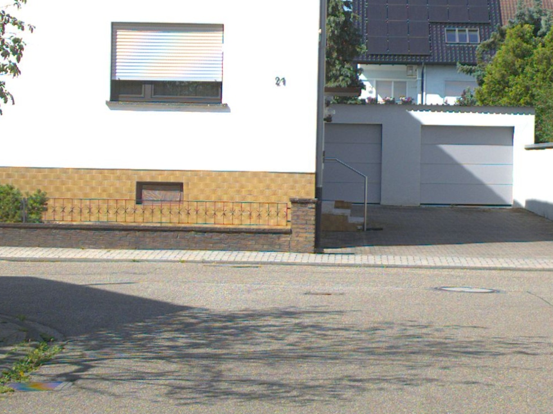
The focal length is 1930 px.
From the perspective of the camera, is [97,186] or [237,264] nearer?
[237,264]

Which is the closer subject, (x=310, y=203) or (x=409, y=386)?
(x=409, y=386)

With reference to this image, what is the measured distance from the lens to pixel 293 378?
1376 centimetres

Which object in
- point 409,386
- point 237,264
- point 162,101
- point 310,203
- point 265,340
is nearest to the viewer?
point 409,386

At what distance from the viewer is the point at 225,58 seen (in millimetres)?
31969

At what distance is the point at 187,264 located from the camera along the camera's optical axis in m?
26.3

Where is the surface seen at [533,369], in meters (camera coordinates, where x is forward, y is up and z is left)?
(14.54, -1.22, -1.94)

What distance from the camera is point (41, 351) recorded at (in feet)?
49.9

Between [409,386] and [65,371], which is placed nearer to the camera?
[409,386]

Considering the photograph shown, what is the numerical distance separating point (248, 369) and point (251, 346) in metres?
1.67

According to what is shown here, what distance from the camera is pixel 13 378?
541 inches

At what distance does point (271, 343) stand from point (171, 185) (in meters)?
16.1

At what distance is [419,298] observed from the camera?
2127 cm

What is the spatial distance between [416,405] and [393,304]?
8.27 meters

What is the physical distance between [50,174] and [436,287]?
1078 cm

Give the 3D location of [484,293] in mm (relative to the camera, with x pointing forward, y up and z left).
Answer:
(22248, -995, -2402)

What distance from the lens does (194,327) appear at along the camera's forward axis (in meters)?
17.7

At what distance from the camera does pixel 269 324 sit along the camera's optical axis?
17897mm

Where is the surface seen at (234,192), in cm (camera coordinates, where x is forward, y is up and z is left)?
(3196, 24, 70)

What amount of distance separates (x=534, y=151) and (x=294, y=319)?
3288 cm

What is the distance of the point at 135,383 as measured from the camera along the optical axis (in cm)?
1337

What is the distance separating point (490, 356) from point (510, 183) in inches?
1417

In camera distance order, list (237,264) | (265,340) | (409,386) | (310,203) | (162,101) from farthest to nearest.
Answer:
(162,101) > (310,203) > (237,264) > (265,340) > (409,386)
